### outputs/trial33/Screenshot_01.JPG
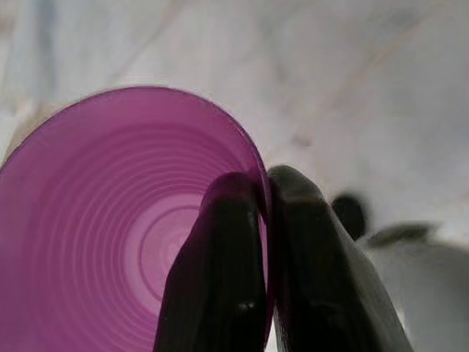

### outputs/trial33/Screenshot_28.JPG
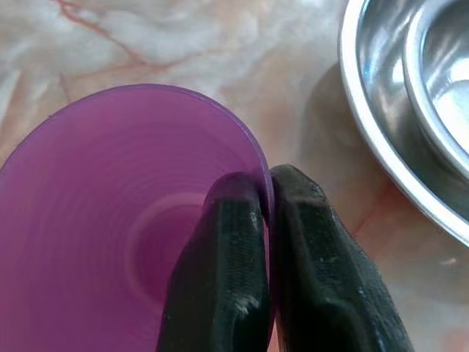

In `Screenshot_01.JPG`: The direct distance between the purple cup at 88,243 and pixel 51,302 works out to 2.4 centimetres.
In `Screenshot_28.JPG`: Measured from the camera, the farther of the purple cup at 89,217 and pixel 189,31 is pixel 189,31.
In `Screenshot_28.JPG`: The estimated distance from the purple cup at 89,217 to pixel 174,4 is 14.3 centimetres.
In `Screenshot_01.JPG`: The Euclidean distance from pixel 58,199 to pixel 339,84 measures 59.5 centimetres.
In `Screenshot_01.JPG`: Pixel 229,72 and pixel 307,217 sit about 66.0 centimetres from each other.
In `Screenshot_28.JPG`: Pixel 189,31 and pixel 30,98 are 9.2 centimetres apart.
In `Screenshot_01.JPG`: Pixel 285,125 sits 66.9 centimetres from the camera.
